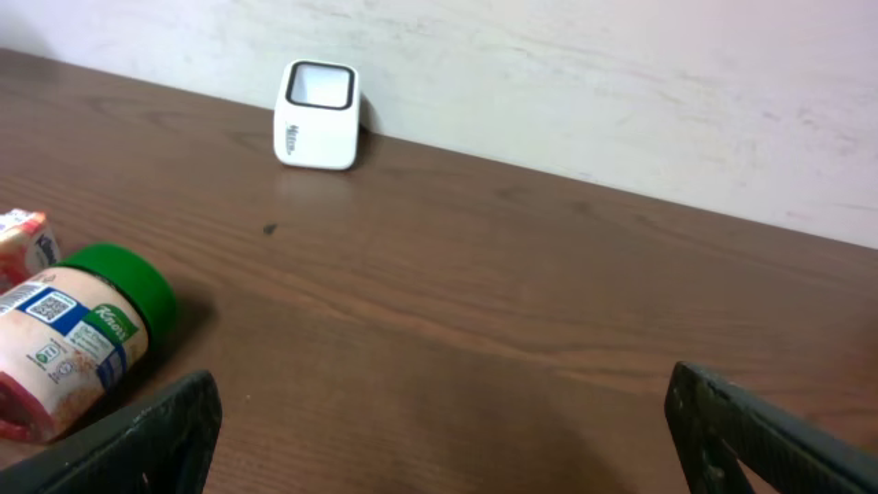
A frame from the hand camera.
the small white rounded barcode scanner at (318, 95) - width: 8.6 centimeters
